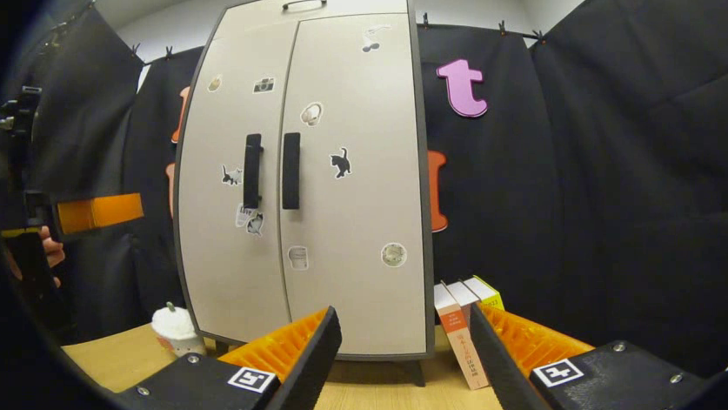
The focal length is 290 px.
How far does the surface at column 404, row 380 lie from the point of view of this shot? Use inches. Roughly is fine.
21
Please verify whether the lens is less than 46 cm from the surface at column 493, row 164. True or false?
false
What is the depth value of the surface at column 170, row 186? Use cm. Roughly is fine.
84
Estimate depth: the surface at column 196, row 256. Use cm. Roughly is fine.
52
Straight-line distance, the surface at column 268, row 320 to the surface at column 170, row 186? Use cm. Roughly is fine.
70
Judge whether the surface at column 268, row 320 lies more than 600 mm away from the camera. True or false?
false
